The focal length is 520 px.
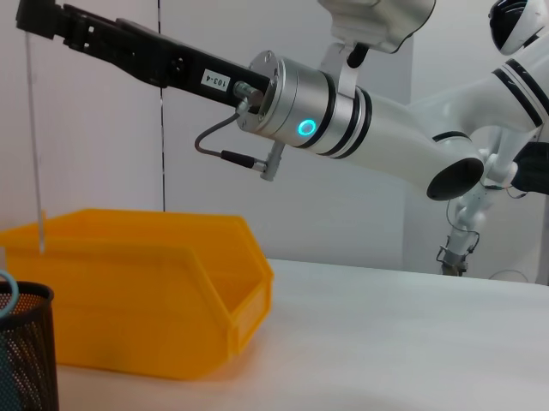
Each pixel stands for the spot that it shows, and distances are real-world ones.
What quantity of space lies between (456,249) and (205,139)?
1.343m

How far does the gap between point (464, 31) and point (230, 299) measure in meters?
1.828

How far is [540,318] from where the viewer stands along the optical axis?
0.594 metres

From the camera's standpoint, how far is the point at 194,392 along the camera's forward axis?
0.422 metres

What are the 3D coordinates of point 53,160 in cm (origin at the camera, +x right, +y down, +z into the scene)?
(-25.3, -5.6, 62.0)

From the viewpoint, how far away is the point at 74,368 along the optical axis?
461 mm

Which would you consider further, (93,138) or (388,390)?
(93,138)

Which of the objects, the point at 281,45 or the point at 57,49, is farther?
the point at 281,45

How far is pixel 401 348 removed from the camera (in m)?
0.511

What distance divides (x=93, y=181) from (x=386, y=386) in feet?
1.516

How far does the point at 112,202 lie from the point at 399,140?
473mm

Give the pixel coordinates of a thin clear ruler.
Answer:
(34,155)

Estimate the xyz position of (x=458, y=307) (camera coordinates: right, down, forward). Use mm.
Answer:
(226, 119, 627)

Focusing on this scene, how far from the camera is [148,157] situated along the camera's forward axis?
0.839m

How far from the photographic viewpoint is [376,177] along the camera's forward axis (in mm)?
803

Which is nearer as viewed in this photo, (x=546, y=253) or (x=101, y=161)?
(x=101, y=161)

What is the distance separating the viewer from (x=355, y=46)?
0.369 m

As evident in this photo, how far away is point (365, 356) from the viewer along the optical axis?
0.492 meters
